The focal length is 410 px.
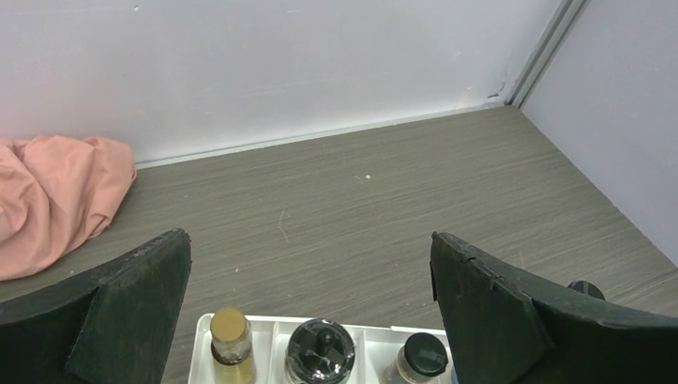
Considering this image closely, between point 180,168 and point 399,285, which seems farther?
point 180,168

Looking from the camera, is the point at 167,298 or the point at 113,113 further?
the point at 113,113

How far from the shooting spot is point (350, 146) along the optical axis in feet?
2.31

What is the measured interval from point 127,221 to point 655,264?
30.83 inches

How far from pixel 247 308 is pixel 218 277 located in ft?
0.19

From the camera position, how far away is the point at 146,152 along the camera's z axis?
61.7 cm

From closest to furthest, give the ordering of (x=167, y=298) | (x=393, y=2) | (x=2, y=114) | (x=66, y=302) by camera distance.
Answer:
(x=66, y=302)
(x=167, y=298)
(x=2, y=114)
(x=393, y=2)

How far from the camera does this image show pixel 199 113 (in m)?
0.60

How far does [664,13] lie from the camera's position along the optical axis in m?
0.62

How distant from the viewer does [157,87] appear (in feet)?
1.79

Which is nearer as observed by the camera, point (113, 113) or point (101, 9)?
point (101, 9)

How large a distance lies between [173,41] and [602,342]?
0.56m

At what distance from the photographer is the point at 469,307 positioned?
0.11m

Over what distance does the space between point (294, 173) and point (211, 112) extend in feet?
0.52

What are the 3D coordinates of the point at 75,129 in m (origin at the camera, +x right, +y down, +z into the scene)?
(-0.367, -0.087, 0.540)

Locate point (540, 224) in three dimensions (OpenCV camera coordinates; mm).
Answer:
(318, 52, 656)

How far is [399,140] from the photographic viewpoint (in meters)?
0.74

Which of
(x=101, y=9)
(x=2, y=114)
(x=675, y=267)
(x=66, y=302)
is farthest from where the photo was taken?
(x=675, y=267)

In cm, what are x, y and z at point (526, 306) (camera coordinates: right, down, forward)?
(3.8, 2.3, 8.4)

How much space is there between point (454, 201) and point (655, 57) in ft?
1.22

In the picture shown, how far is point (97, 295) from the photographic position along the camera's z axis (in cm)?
8.3

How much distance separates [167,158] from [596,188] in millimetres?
740

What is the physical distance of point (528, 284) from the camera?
0.311 ft
